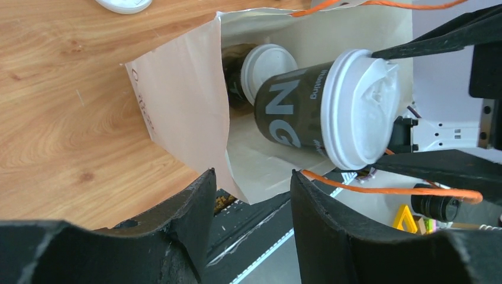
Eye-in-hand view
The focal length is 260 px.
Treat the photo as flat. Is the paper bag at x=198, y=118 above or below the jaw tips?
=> Above.
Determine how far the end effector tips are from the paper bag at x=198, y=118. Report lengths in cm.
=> Approximately 6.6 cm.
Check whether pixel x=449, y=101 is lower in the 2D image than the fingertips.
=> No.
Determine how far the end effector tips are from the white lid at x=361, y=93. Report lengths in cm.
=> Approximately 8.6 cm.
